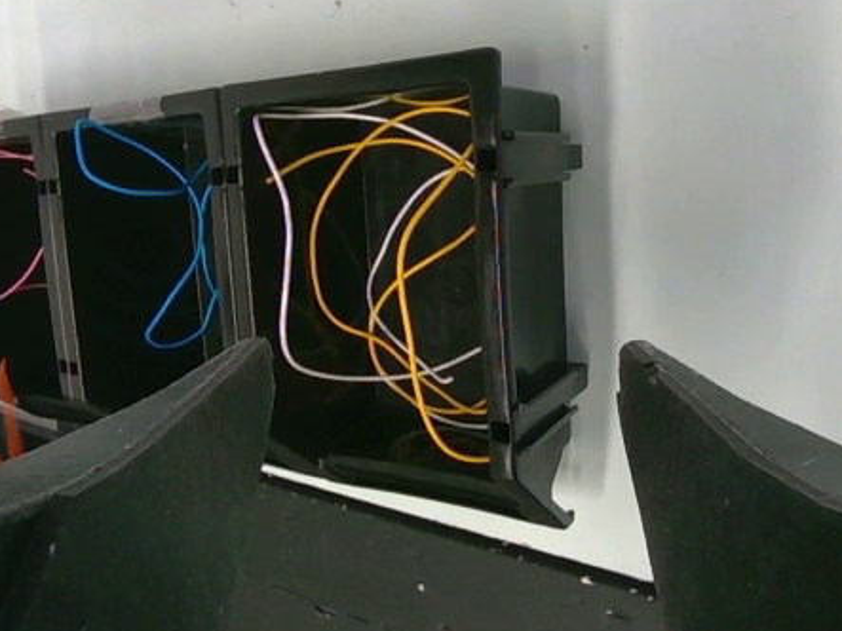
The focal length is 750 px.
In this wrist-cam shot, is the black bin at x=362, y=434 on the left or the right side of the fingers?
Answer: Left.
How far does the arm still need to advance before the fingertips are even with the black bin at x=362, y=434?
Answer: 7.7 cm.
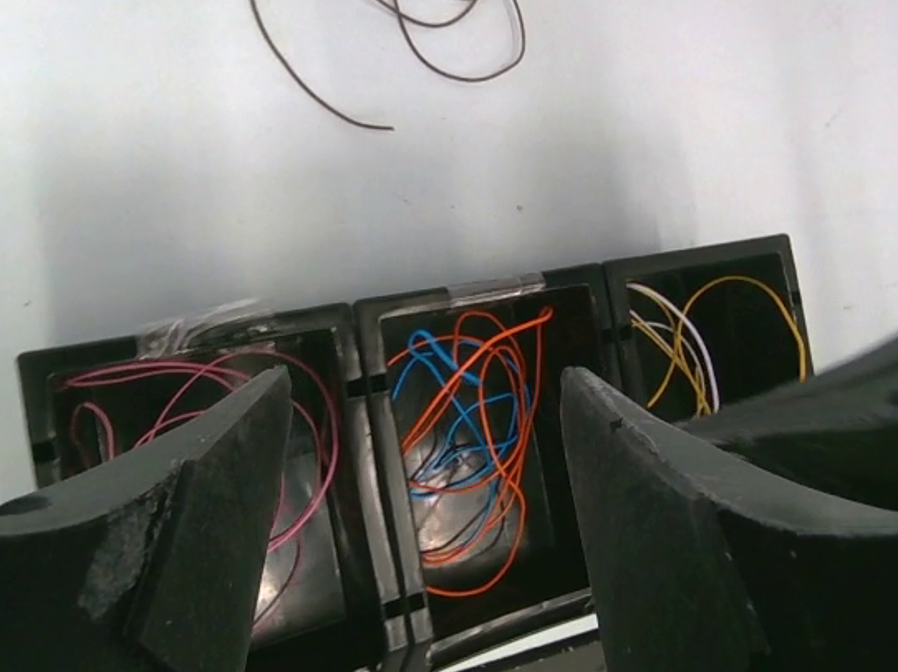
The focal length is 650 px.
In this wrist-cam shot, is the black bin at x=542, y=593 on the left or the right side of the fingers?
Answer: Right.
How far does the arm still need to advance before the fingertips are even with the black bin at x=542, y=593?
Answer: 1.4 cm.
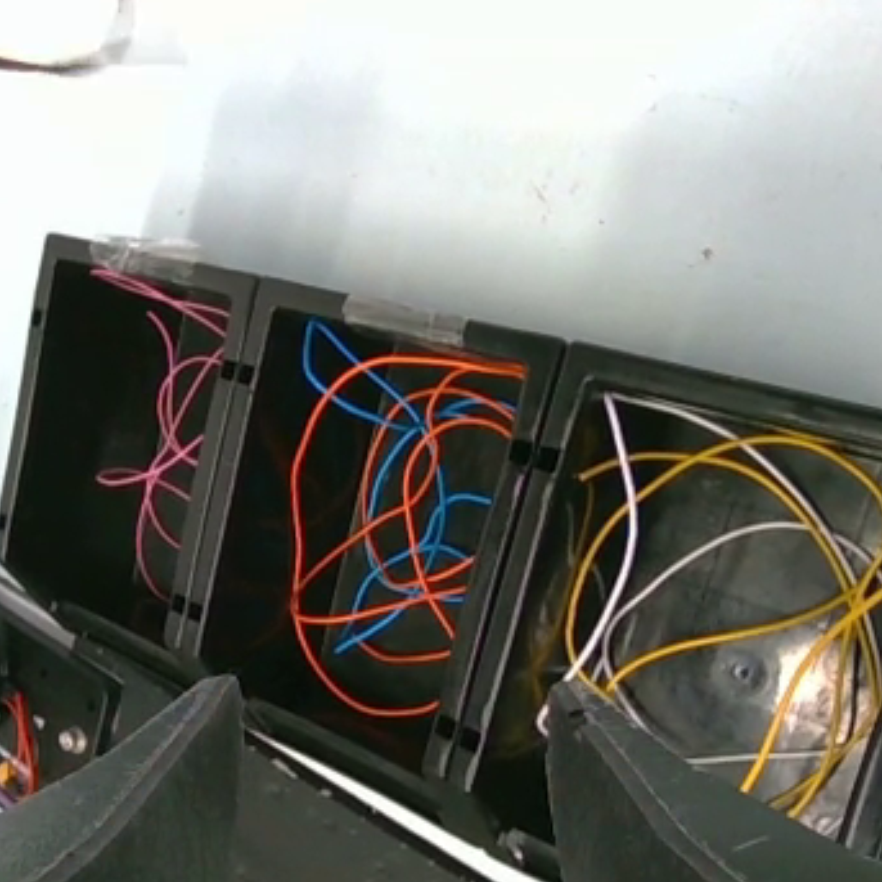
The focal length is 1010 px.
In this wrist-cam shot, is the black bin at x=729, y=564 on the left or the right side of the fingers?
Answer: Right.
How far does the arm still need to advance before the fingertips are even with the black bin at x=729, y=564?
Answer: 14.1 cm.
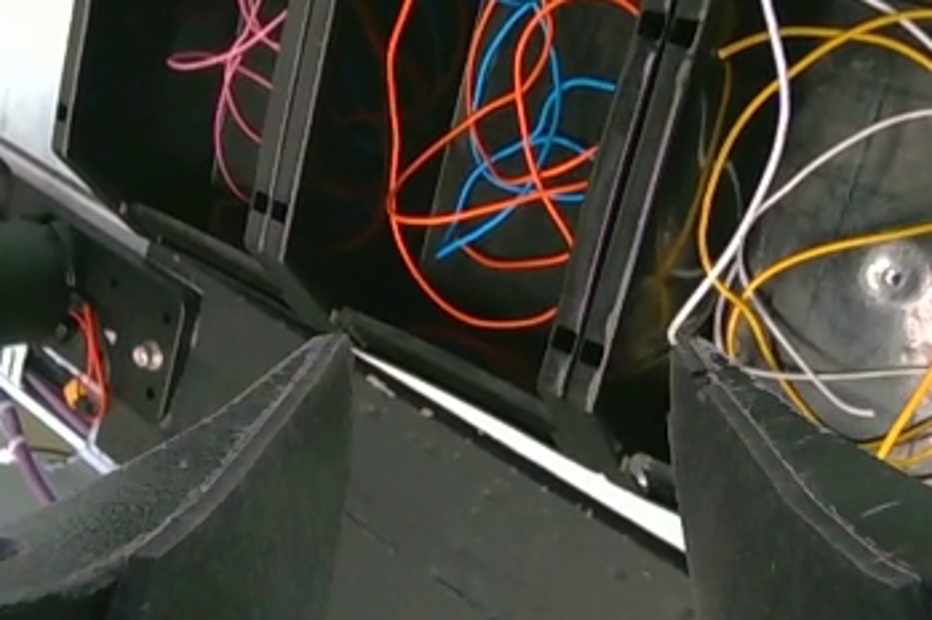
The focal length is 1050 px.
In this wrist-cam shot, is the black bin at x=887, y=156 on the left or the right side of the fingers?
Answer: Right.
How far does the arm still need to advance before the fingertips are even with the black bin at x=887, y=156?
Answer: 13.8 cm.
